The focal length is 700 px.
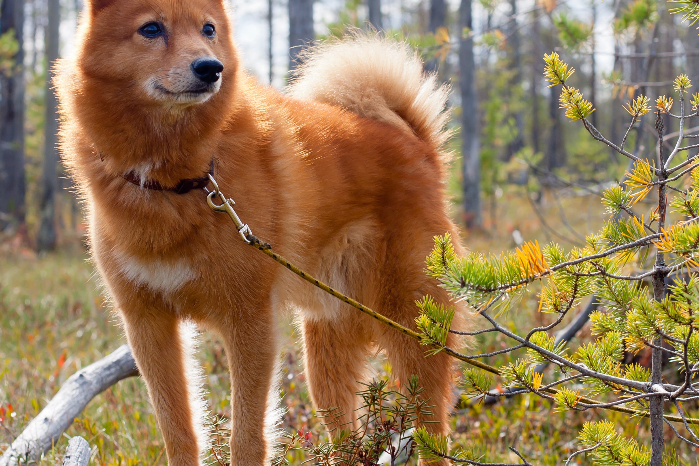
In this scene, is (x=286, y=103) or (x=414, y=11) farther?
(x=414, y=11)

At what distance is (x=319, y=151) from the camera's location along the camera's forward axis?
2.71m

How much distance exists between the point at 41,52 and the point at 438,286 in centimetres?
2621

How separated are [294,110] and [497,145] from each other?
57.5 ft

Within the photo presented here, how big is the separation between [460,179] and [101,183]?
13.5 m

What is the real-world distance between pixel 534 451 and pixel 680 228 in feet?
8.07

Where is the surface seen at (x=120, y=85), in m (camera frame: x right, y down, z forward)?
(-0.76, -0.49, 2.36)

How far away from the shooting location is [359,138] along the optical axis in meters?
2.85

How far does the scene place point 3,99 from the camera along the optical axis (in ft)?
39.9

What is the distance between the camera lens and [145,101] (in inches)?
92.1

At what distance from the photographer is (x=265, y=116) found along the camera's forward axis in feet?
8.67

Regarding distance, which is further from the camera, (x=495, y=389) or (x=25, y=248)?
(x=25, y=248)

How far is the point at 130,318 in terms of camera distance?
2.45 metres

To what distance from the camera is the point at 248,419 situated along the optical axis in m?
2.33

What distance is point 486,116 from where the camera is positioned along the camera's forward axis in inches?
869

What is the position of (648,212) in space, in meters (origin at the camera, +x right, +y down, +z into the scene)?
(0.83, -0.06, 1.87)

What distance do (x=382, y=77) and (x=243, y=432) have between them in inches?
65.2

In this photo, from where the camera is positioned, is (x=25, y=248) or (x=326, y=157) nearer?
(x=326, y=157)

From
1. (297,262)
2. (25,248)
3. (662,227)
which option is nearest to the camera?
(662,227)

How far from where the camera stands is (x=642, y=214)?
2.05 meters

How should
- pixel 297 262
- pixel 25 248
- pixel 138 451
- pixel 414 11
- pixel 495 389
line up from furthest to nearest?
pixel 414 11 → pixel 25 248 → pixel 138 451 → pixel 297 262 → pixel 495 389

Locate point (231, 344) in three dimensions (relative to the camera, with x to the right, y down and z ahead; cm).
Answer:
(-39, 37, 236)

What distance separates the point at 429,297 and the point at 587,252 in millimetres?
597
